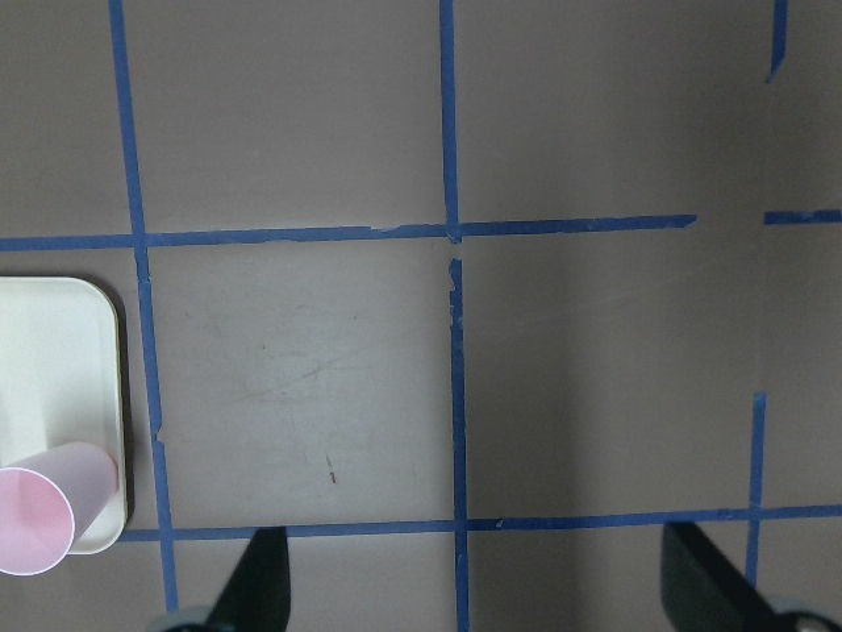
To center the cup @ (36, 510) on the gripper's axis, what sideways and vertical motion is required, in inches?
12.2 in left; 4.8 in down
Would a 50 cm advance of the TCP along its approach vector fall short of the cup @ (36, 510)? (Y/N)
N
